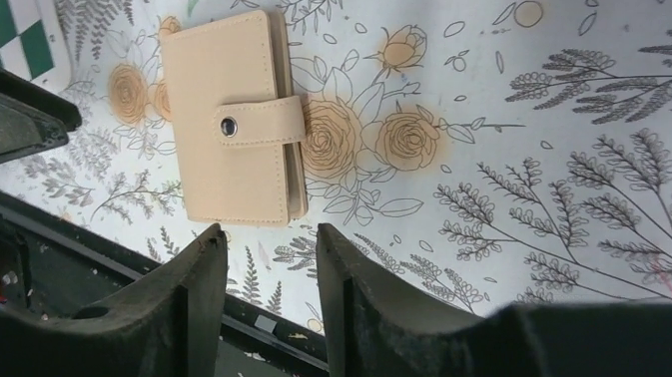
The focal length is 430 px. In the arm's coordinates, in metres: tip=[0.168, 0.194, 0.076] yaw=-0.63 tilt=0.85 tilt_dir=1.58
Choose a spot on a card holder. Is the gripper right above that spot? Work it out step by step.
Card holder: at (239, 121)
Spot straight below the gripper: (357, 189)
Error right in the picture ≈ -0.053 m
Error up in the picture ≈ 0.032 m
Picture right, in the arm's axes = (cos(yaw), sin(yaw)) = (cos(-0.63), sin(-0.63)) = (0.808, -0.589)
Picture up, in the arm's axes = (-sin(yaw), cos(yaw)) = (0.589, 0.808)
Move = error right × picture right + error up × picture up = -0.053 × (0.808, -0.589) + 0.032 × (0.589, 0.808) = (-0.024, 0.057) m
Goal = tip + move = (0.168, 0.194) + (-0.024, 0.057) = (0.144, 0.251) m
Distance to move = √((-0.024)² + 0.057²) = 0.062 m
Lined up (within 0.02 m)? 0.062 ≥ 0.02, so no
